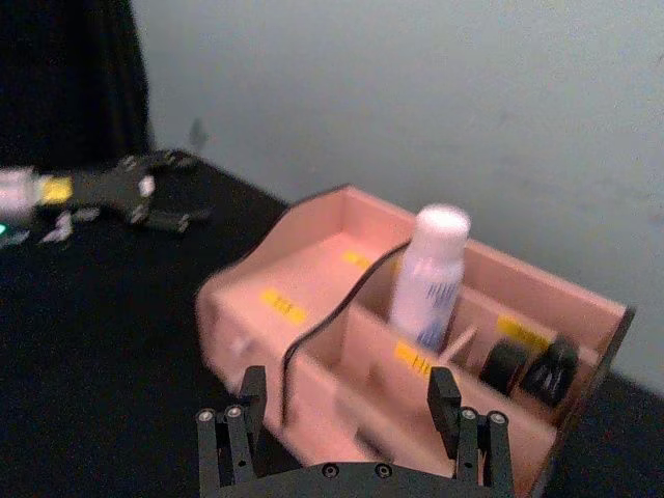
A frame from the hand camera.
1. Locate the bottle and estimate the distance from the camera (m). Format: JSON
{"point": [431, 275], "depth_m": 0.27}
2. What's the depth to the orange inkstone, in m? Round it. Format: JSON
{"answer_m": null}
